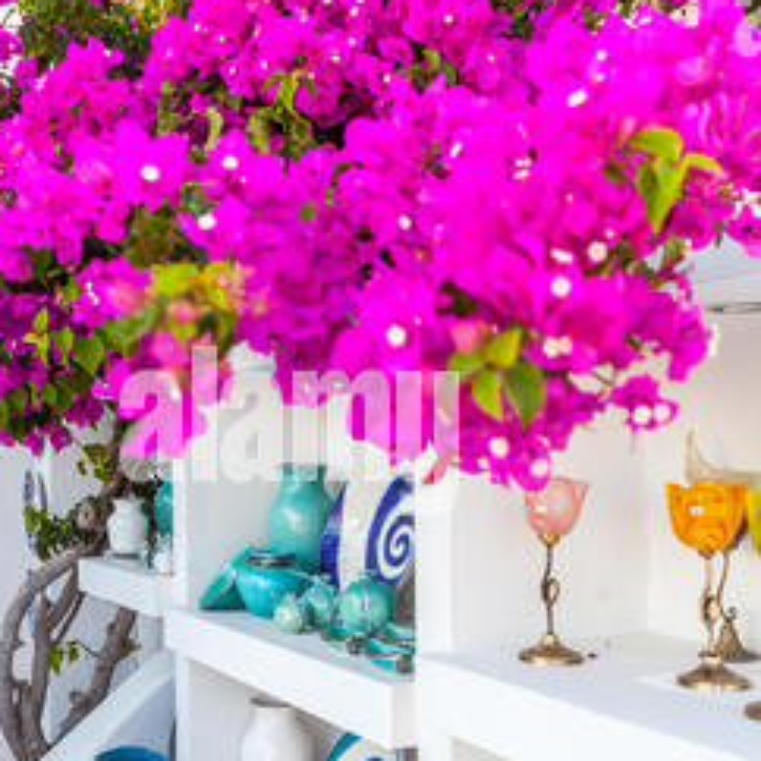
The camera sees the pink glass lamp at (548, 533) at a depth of 5.1ft.
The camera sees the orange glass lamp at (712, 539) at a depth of 4.7ft.
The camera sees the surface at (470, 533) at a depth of 5.2ft.
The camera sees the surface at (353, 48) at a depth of 4.0ft.
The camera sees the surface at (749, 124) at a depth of 3.0ft.
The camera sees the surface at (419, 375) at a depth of 2.8ft.
